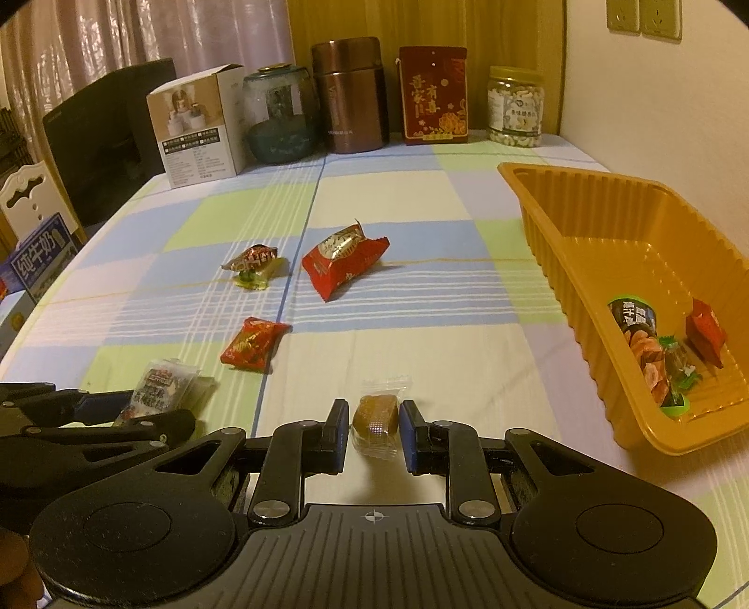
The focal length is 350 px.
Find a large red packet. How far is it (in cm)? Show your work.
Position in the image: (347, 252)
Endpoints: (311, 281), (366, 237)
Span in pixels = √((366 - 311)² + (281 - 237)²) = 70 px
Physical span ≈ 5.5 cm
Depth = focal length · physical span / span in pixels = 350 · 5.5 / 70 = 27.5 cm
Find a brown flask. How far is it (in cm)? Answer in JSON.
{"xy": [349, 77], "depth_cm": 43.2}
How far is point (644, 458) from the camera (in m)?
0.14
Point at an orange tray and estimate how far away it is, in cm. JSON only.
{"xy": [604, 237], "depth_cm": 29.1}
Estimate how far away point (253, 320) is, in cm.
24.3
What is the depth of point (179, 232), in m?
0.39
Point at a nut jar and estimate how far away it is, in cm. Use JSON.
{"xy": [516, 89], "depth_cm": 43.8}
